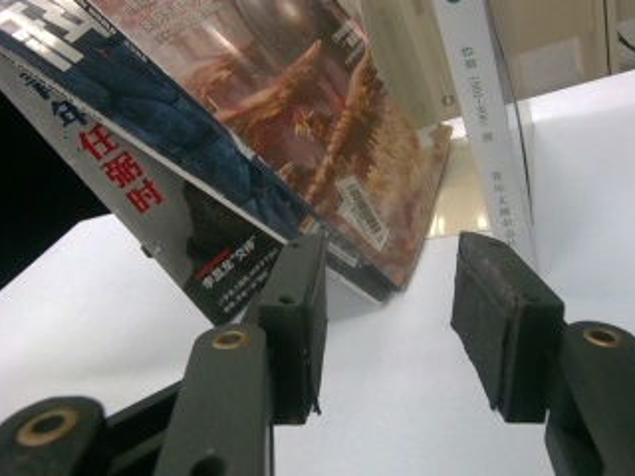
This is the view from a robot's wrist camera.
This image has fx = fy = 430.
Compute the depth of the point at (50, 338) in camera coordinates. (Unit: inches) 16.4 inches
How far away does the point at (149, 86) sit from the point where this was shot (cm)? 24.3 centimeters
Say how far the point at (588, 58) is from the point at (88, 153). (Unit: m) 1.804 meters
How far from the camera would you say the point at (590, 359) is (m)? 0.060 meters
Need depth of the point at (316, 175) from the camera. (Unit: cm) 24.0 centimeters
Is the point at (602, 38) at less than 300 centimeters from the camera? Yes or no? yes
